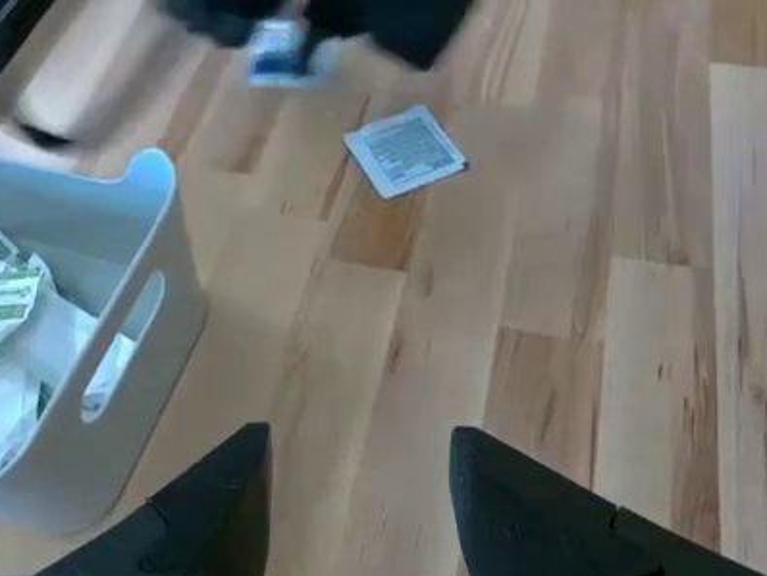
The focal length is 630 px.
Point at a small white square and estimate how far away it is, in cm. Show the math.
Pixel: (401, 147)
Opposite edges: (363, 168), (445, 135)
Span in pixels = √((445 − 363)² + (168 − 135)²) = 88 px
Actual span ≈ 4.8 cm
Distance from the camera = focal length × actual span ÷ span in pixels = 630 × 4.8 ÷ 88 = 34.4 cm
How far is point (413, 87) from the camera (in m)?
0.350
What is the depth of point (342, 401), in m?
0.261
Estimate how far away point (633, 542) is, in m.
0.066
